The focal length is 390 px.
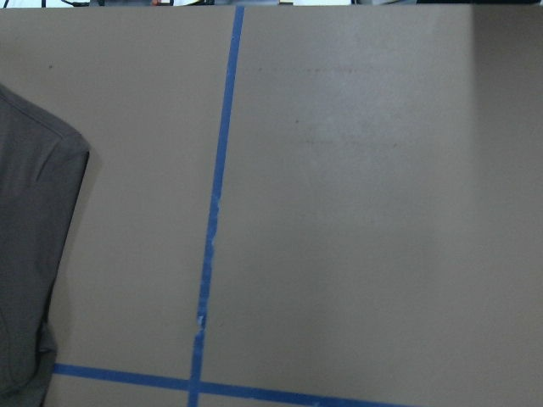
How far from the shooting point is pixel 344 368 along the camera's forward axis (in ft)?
1.152

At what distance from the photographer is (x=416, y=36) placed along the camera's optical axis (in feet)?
1.337

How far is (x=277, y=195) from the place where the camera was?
391mm

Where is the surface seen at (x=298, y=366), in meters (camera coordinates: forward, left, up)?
(0.356, -0.023, -0.149)

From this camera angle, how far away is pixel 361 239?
37.2 cm

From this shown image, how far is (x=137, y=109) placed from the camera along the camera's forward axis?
430 mm

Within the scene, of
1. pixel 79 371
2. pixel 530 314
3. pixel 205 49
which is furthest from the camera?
pixel 205 49

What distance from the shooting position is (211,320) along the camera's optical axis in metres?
0.374

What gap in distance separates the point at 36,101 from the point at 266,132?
271 mm

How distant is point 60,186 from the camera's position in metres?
0.421

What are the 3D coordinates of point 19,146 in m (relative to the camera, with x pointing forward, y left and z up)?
(0.439, 0.283, 0.063)

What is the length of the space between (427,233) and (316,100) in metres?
0.172

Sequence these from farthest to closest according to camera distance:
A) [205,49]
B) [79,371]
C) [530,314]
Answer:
1. [205,49]
2. [79,371]
3. [530,314]

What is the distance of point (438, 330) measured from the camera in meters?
0.348

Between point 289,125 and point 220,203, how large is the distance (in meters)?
0.108

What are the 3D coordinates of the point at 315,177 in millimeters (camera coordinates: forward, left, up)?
(390, -42, 24)

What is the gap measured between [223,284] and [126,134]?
19.5 cm

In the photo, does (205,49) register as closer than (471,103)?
No

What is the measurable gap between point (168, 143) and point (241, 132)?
0.079 m

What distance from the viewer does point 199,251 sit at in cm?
38.9

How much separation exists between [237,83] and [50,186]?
230 millimetres

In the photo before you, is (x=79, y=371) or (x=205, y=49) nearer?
(x=79, y=371)
